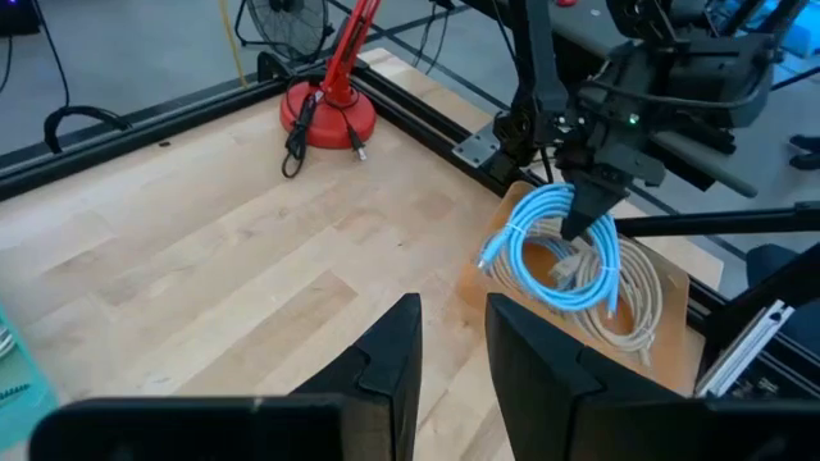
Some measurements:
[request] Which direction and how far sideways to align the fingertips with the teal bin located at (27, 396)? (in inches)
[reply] left: 13 in
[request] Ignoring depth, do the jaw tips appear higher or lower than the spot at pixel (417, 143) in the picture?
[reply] lower
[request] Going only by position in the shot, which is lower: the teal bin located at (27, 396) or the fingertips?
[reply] the teal bin located at (27, 396)
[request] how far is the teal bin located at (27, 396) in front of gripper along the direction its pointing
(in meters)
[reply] 0.18 m
